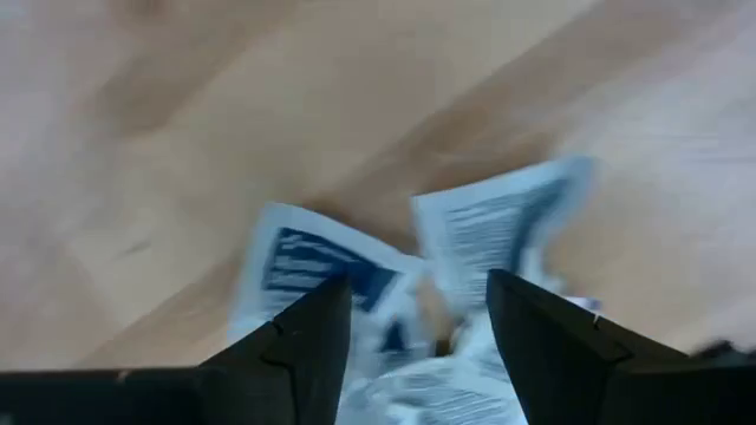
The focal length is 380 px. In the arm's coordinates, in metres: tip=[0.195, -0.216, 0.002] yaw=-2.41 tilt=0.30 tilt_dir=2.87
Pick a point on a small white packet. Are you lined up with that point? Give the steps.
Small white packet: pixel (489, 222)
Where the gripper would land: (415, 278)
Offset right in the picture ≈ 0.020 m
Offset up in the picture ≈ 0.017 m
Picture right, in the arm's axes = (cos(yaw), sin(yaw)) = (cos(-2.41), sin(-2.41)) = (-0.744, -0.668)
Picture up, in the arm's axes = (-sin(yaw), cos(yaw)) = (0.668, -0.744)
Move = offset right · picture right + offset up · picture up = 0.020 · (-0.744, -0.668) + 0.017 · (0.668, -0.744) = (-0.004, -0.026) m
New position = tip + move = (0.195, -0.216) + (-0.004, -0.026) = (0.191, -0.242) m
Distance to move = √((-0.004)² + (-0.026)²) = 0.026 m
Lined up (within 0.02 m)? 0.026 ≥ 0.02, so no
